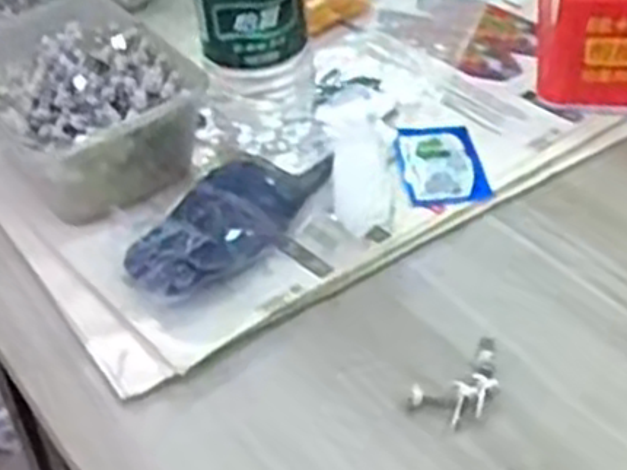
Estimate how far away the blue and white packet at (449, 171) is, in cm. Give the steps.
Edges: (397, 165), (483, 166)
Physical size ~ 4.9 cm
Size in pixels = sqrt((483 - 397)**2 + (166 - 165)**2) = 86 px
Focal length ~ 1030 px
Distance = focal length * physical size / size in pixels = 1030 * 4.9 / 86 = 58.7 cm
